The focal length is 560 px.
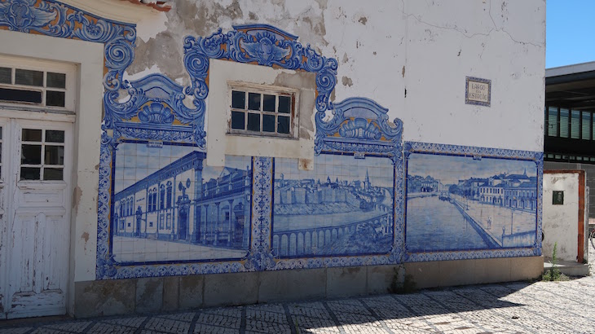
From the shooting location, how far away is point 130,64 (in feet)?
19.4

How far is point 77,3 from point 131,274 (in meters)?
2.83

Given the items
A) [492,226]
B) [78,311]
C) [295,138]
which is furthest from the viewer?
[492,226]

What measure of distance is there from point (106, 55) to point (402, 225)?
432cm

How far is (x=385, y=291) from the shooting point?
7484 millimetres

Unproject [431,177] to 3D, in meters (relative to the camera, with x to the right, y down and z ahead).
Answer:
(1.89, 0.14, 7.89)

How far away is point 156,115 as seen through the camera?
603 cm

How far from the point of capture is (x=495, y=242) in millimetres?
8531

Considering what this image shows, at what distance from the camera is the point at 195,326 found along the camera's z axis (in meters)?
5.61

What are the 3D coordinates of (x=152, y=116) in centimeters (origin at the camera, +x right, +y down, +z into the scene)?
(-156, -55, 601)

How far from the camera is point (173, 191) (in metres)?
6.12

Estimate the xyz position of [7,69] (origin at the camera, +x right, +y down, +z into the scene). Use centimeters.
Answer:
(-286, -96, 553)

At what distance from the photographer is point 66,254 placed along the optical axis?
18.9 feet

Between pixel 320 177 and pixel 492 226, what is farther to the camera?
pixel 492 226

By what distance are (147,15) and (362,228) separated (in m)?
3.68

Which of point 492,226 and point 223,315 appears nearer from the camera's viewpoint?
point 223,315

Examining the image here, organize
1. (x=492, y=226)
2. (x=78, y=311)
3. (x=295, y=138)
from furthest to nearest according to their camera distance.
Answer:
(x=492, y=226) > (x=295, y=138) > (x=78, y=311)

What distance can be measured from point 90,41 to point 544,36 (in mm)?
6991

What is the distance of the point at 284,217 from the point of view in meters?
6.75

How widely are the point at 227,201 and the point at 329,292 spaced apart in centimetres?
180

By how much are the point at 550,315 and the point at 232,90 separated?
470 cm

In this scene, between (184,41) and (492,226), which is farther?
(492,226)

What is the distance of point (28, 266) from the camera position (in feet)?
18.3
